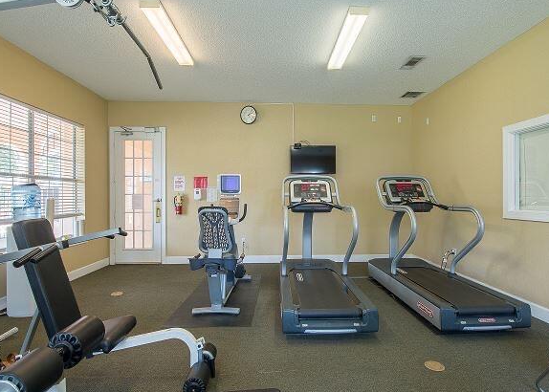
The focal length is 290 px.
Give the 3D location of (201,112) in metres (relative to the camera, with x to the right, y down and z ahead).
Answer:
(-1.33, -1.53, 5.47)

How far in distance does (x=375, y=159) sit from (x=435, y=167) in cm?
109

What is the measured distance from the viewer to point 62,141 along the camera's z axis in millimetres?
4395

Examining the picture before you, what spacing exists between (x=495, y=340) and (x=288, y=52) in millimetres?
3646

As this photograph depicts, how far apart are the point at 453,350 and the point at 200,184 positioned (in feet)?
14.5

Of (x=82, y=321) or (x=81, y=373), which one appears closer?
(x=82, y=321)

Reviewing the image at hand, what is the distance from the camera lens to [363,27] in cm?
304

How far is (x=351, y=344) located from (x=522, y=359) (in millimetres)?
1297

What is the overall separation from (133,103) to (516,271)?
246 inches

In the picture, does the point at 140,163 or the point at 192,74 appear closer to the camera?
the point at 192,74

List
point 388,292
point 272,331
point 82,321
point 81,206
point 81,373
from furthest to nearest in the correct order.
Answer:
point 81,206
point 388,292
point 272,331
point 81,373
point 82,321

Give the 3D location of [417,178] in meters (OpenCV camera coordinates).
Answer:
(2.03, -0.25, 4.10)

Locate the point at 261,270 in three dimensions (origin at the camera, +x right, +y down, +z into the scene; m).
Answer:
(-0.21, 1.25, 4.97)

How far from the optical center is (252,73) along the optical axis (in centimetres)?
417

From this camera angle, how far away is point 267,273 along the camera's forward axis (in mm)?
4729

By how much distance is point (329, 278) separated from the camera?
3.65 m

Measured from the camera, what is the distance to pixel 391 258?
14.0ft

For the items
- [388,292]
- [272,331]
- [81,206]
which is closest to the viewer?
[272,331]

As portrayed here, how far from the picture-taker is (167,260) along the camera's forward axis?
17.8ft

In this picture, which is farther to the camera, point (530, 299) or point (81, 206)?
point (81, 206)

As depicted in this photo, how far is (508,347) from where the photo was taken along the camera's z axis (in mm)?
2383

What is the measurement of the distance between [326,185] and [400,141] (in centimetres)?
226

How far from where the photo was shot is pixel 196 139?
5453 mm
